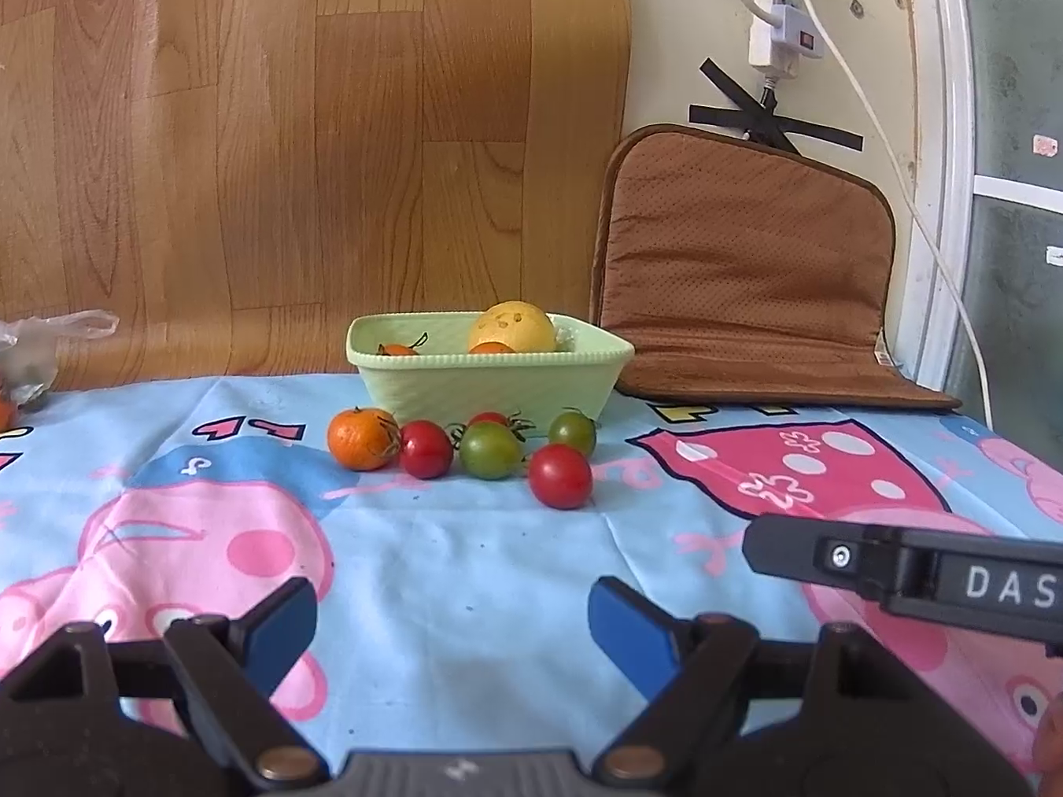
Prompt: Is the orange tomato seen at <365, 440> too wide to grasp if the fingers open to 8cm?
Response: nope

Prompt: Judging by depth from the camera, is the brown cushion seen at <741, 263> farther or closer than the orange tomato seen at <365, 440>?
Response: farther

Prompt: Is the pale green basket seen at <444, 384> down or up from the brown cushion seen at <741, 263> as it appears in the image?
Response: down

Prompt: Which way along the image's horizontal axis does the brown cushion seen at <741, 263> need to go to meet the orange tomato seen at <365, 440>? Reply with left or right.
Response: left

Prompt: Should the brown cushion seen at <741, 263> go down or up in the frame in order to reach the orange tomato seen at <365, 440>?
Response: down

